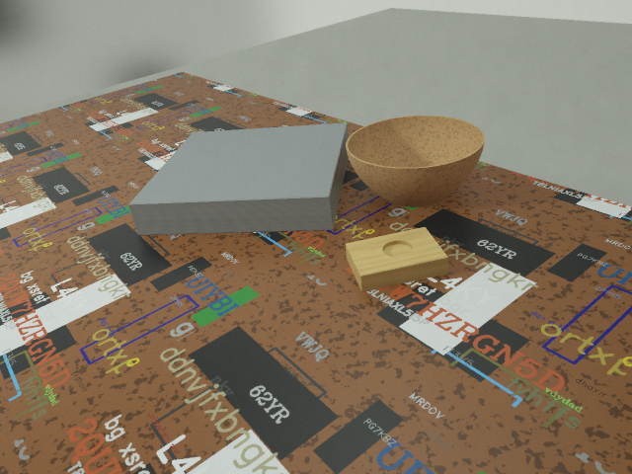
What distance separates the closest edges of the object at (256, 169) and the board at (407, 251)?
4 cm
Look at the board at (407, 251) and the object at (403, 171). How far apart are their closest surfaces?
4 cm
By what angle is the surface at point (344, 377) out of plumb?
90°
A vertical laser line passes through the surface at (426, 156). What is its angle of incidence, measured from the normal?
52°
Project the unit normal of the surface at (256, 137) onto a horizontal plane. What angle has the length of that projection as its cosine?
90°
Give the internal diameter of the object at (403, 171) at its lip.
11 cm
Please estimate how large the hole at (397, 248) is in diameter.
2 cm
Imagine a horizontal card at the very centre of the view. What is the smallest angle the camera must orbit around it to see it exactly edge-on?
32°
